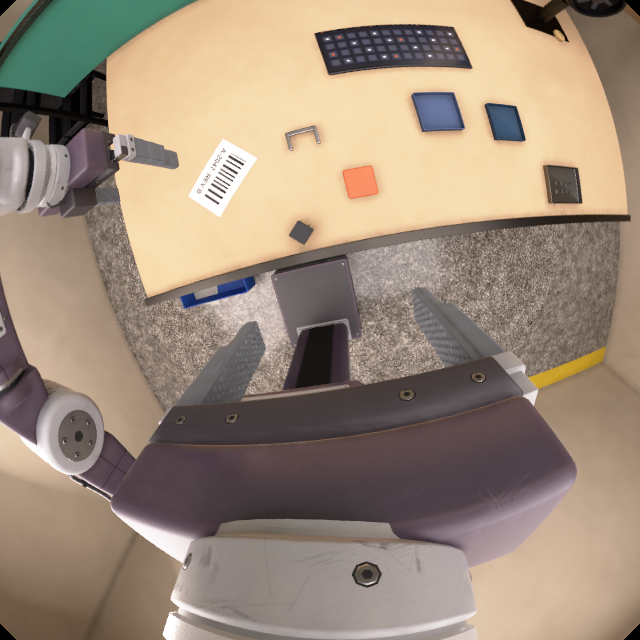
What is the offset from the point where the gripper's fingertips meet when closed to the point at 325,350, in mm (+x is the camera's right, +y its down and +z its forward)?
(12, 128, 928)

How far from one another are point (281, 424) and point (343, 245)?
67.1cm

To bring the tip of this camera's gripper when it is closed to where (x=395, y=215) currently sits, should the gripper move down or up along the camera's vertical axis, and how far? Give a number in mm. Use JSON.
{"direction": "up", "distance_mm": 284}

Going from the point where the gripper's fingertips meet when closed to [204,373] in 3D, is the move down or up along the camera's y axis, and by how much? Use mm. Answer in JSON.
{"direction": "down", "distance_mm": 27}

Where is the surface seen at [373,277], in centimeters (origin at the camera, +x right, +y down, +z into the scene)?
(31.2, -24.8, 151.6)

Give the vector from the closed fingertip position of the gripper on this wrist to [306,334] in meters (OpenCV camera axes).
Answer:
(-0.078, 0.072, 1.132)

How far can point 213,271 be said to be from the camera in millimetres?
759

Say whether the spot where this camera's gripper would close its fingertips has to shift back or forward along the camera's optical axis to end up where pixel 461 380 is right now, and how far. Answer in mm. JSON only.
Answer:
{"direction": "back", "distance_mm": 122}

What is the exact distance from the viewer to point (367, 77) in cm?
51.0

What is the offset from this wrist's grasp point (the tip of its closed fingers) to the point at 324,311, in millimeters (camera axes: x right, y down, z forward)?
(12, -44, 1173)

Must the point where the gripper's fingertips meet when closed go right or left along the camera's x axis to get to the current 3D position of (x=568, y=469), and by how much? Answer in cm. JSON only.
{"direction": "right", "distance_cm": 3.5}

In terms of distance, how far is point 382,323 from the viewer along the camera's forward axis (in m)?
1.621

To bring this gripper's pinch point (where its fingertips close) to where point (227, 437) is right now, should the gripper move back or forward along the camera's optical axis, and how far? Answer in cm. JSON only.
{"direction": "back", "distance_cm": 12.1}

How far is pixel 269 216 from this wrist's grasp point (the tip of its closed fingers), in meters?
0.598

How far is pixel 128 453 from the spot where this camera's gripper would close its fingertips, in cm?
32.1

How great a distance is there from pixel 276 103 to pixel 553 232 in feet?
6.168

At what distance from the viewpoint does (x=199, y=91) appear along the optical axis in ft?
1.762

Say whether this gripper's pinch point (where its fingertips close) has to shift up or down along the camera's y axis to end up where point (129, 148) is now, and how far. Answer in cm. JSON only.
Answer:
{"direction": "up", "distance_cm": 17.3}

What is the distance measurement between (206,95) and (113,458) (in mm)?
905

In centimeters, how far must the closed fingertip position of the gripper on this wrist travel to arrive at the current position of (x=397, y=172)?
61.8
